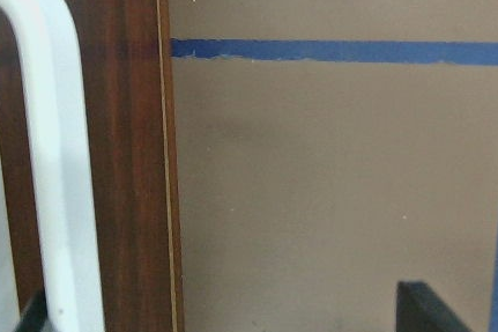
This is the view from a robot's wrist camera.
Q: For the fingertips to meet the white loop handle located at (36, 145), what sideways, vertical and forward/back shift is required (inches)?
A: 1.8 in left; 2.1 in up; 1.5 in back
